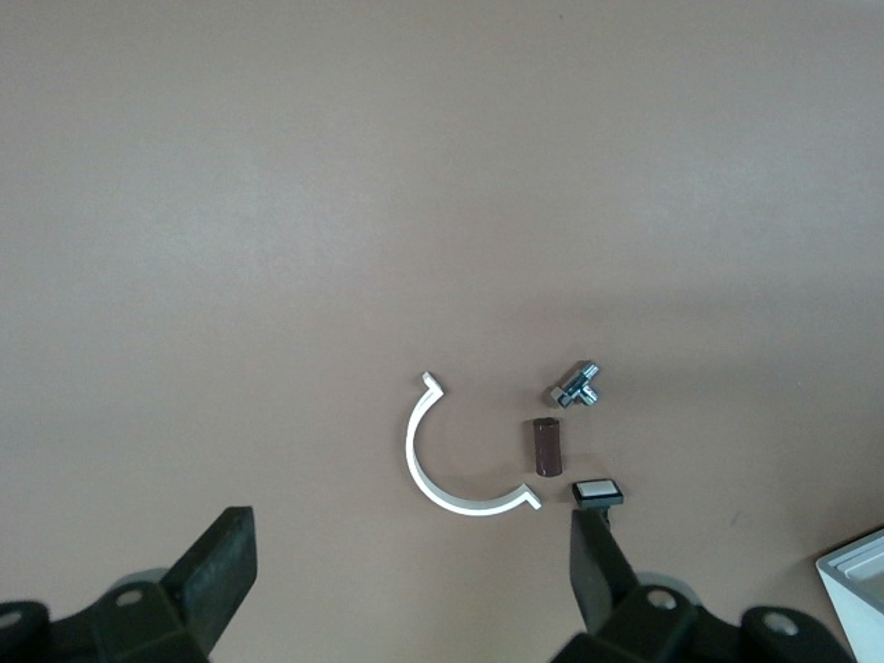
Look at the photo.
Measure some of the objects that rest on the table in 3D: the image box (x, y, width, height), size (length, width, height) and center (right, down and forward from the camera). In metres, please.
- white curved plastic piece: [406, 372, 135, 145]; [0.197, 0.092, 0.021]; [0.014, 0.148, 0.604] m

